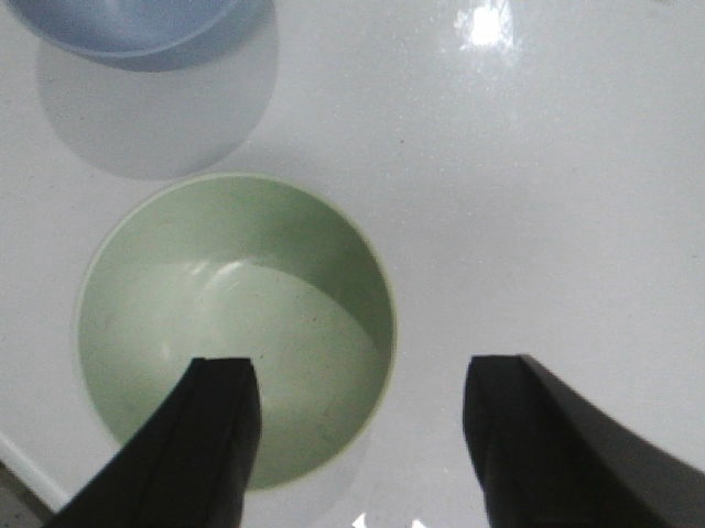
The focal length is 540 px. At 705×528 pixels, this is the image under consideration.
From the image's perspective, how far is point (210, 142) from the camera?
295mm

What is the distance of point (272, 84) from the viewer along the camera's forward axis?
11.68 inches

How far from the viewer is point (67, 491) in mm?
276

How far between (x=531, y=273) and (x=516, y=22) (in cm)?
13.5

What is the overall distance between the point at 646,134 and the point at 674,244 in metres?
0.06

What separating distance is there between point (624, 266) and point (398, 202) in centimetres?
11.6

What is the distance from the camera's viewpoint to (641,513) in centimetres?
6.5

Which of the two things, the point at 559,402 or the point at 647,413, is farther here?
the point at 647,413

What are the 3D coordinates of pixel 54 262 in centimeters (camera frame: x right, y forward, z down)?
(-15.7, 29.2, 0.6)

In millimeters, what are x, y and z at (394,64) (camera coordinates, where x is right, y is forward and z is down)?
(25, 294, -101)

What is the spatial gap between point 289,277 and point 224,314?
39 millimetres

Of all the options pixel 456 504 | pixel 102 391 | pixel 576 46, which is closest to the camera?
pixel 102 391

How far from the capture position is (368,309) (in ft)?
0.80

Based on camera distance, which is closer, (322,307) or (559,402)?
(559,402)

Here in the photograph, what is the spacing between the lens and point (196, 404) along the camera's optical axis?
9.3 centimetres

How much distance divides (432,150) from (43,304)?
0.726 ft

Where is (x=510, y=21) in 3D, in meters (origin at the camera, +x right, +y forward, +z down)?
(0.087, 0.293, -0.123)

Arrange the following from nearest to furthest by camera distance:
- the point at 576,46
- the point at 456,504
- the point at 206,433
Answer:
1. the point at 206,433
2. the point at 456,504
3. the point at 576,46

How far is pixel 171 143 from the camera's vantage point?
0.30 meters

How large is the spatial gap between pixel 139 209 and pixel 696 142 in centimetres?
27.0

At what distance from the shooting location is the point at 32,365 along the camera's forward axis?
0.29 metres

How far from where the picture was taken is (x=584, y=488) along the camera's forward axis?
7.7 cm

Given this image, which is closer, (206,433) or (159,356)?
(206,433)
